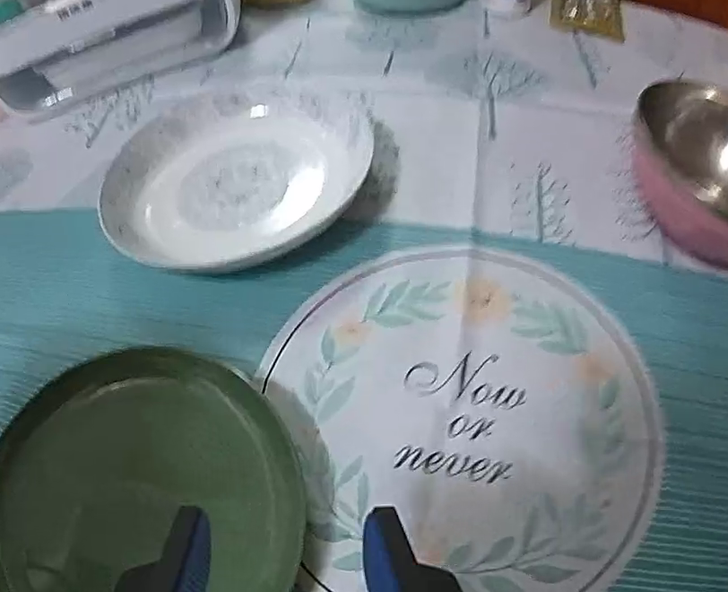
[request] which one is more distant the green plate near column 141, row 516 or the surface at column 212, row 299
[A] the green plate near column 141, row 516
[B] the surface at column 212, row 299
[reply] [B]
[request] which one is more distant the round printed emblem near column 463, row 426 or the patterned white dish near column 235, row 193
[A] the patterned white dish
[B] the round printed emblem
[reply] [A]
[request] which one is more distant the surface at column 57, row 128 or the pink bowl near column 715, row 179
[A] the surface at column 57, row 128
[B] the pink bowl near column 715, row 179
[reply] [A]
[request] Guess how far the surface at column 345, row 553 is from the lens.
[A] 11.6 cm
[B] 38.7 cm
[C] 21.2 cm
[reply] [C]
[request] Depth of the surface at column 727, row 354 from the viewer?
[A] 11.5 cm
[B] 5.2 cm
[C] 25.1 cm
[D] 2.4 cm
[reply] [C]
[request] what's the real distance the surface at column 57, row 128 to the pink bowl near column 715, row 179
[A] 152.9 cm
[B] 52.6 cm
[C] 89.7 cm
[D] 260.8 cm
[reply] [B]
